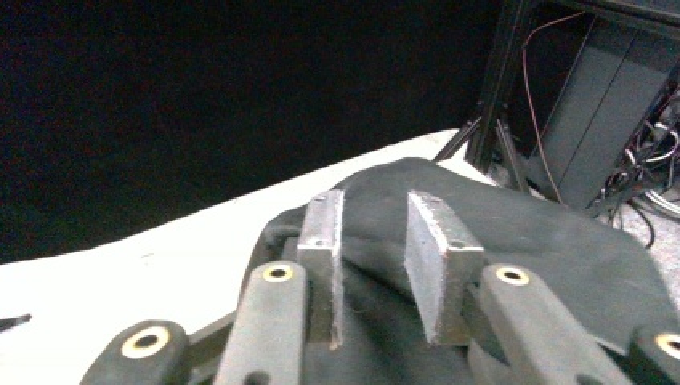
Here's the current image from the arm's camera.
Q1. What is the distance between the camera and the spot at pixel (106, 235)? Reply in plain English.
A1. Around 1.04 m.

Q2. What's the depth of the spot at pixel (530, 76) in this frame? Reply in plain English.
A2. 1.23 m, roughly.

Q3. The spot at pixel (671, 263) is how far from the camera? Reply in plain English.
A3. 1.20 m or so.

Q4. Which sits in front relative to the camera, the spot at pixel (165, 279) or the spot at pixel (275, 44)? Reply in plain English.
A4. The spot at pixel (165, 279), I think.

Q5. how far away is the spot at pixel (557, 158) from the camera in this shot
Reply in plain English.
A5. About 1.29 m.

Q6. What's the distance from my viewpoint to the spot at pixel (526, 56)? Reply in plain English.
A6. Somewhere near 1.21 m.

